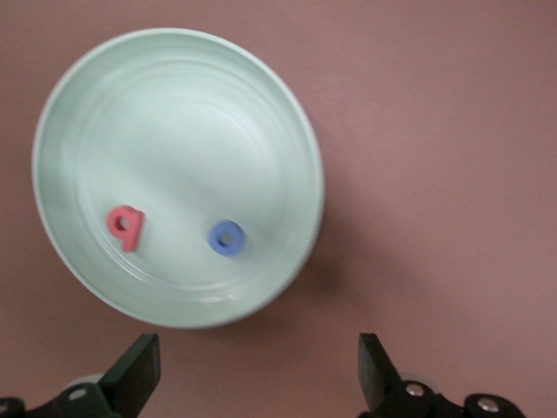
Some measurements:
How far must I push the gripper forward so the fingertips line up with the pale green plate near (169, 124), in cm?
8.1

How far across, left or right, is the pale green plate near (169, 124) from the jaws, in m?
0.068 to the left

